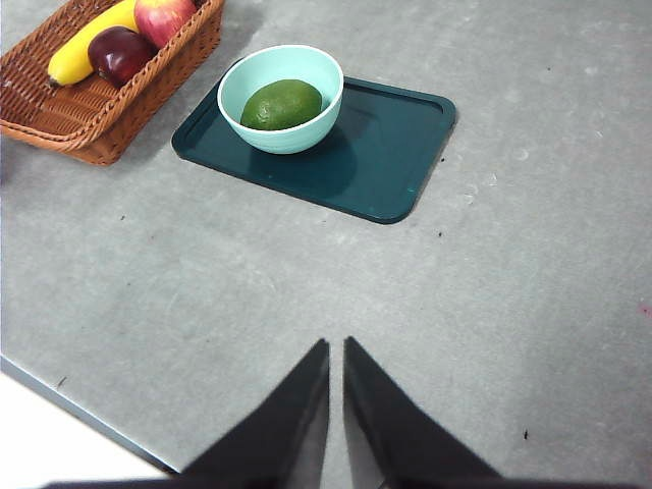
<question>Jaw opening for the teal bowl?</question>
<answer>11.4cm</answer>
